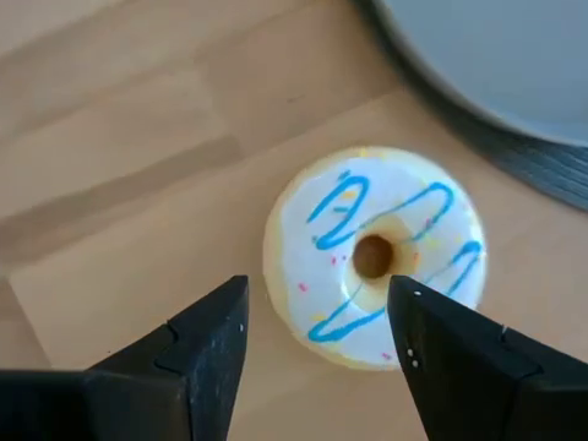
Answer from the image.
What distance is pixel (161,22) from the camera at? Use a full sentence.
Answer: Pixel (161,22) appears at a camera distance of 0.157m.
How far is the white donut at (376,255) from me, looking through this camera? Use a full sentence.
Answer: From where the picture was taken, the white donut at (376,255) is about 0.159m away.
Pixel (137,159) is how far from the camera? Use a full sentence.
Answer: Seen from the camera, pixel (137,159) lies at a depth of 0.157m.
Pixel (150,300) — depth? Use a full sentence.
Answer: From where the picture was taken, pixel (150,300) is about 0.160m away.
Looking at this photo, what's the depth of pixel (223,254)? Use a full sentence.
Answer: From the lens, pixel (223,254) is about 0.163m away.
